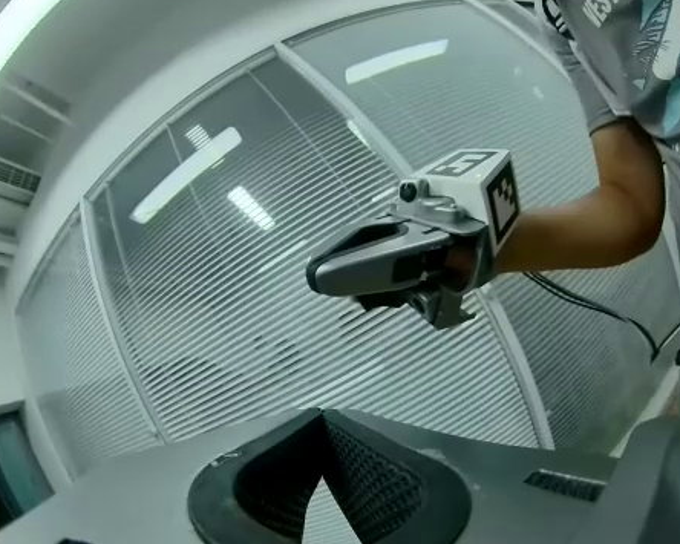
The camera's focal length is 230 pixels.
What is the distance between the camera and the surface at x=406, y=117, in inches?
Depth: 29.0 in.
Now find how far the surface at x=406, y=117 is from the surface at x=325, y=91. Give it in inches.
They're about 11.8 in apart.
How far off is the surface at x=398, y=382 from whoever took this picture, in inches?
About 23.3 in from the camera.
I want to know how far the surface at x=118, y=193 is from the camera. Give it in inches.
The depth is 29.8 in.
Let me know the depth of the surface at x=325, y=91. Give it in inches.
Roughly 29.0 in from the viewpoint.
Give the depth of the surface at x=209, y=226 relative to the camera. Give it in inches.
Estimated at 27.3 in.
